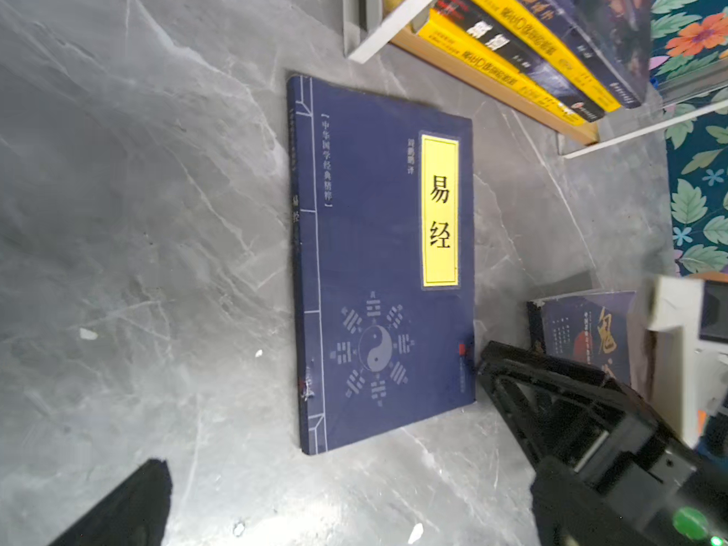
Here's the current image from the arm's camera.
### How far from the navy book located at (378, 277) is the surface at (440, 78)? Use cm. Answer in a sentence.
The straight-line distance between the surface at (440, 78) and the navy book located at (378, 277) is 16.3 cm.

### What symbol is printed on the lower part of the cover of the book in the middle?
It has a yin-yang symbol ringed by eight trigrams.

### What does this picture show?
A navy book with Chinese writing lies on a grey marbled surface, with other books around it and a black gripper at the edge.

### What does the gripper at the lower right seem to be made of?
Black plastic

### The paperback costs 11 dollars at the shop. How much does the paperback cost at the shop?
The paperback costs 11 dollars.

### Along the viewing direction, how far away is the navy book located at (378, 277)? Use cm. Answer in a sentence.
The camera sees the navy book located at (378, 277) at a depth of 22.3 cm.

